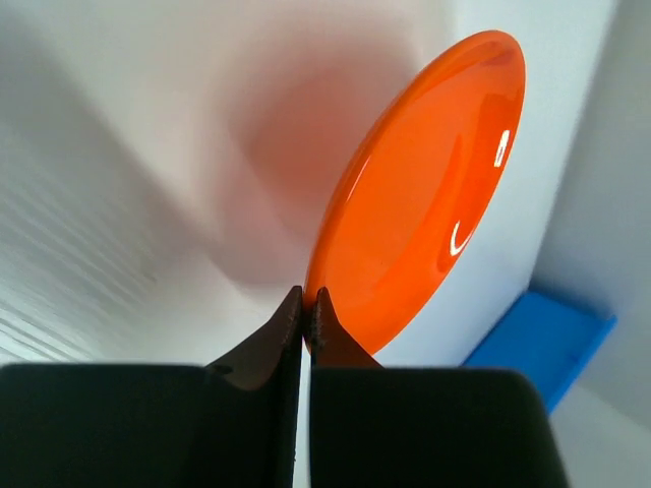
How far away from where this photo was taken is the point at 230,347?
0.752 feet

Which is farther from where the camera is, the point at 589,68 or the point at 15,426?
the point at 589,68

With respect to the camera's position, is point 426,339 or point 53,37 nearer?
point 53,37

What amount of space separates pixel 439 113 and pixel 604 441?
39.93 inches

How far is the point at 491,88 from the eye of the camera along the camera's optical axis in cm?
17.7

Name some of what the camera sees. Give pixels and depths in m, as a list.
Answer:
- orange plate [427, 194]: 0.204 m

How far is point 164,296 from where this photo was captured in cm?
17.9

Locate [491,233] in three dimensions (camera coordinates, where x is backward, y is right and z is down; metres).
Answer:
(-0.455, 0.190, -0.017)

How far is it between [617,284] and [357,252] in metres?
0.647

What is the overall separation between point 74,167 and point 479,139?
0.177 m

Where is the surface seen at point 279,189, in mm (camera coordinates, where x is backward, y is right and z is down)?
(-195, -23, -28)

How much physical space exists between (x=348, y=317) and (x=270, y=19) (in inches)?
5.10

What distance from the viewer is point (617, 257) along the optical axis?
1.971 ft

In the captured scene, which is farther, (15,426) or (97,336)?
(97,336)

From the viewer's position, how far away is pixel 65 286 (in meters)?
0.145

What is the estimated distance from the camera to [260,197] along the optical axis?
0.190 meters

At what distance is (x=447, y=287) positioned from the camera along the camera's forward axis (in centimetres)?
43.9

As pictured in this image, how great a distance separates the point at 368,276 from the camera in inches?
7.69
